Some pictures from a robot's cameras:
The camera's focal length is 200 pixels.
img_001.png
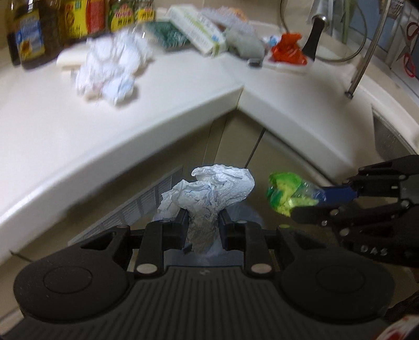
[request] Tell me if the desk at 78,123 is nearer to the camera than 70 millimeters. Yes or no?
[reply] no
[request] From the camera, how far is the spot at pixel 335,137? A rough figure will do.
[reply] 228 millimeters
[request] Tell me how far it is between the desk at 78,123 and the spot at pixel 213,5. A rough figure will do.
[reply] 417 millimeters
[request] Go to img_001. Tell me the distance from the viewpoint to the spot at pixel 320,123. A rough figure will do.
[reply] 242 millimeters
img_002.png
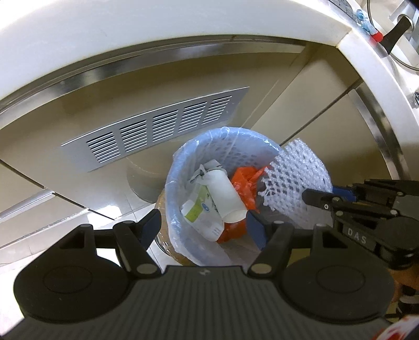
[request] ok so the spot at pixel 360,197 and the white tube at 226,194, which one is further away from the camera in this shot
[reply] the white tube at 226,194
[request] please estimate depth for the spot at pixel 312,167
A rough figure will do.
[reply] 190 millimeters
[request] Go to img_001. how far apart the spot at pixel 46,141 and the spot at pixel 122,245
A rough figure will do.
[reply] 150 millimeters
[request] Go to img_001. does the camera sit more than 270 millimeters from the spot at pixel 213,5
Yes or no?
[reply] yes
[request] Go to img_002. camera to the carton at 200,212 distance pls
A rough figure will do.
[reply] 277 millimeters
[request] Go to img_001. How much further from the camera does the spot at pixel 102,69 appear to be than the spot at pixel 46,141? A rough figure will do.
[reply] 34 millimeters
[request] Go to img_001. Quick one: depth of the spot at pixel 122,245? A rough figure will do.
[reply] 78 millimeters
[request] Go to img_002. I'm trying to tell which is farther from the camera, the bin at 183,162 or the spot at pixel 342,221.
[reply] the bin at 183,162
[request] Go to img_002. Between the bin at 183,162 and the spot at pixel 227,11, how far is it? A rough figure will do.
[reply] 222 millimeters
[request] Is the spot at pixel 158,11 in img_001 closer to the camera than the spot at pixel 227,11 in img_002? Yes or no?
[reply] no
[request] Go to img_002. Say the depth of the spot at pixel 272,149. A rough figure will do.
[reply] 341 millimeters
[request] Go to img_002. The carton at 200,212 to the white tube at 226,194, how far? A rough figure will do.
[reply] 70 millimeters
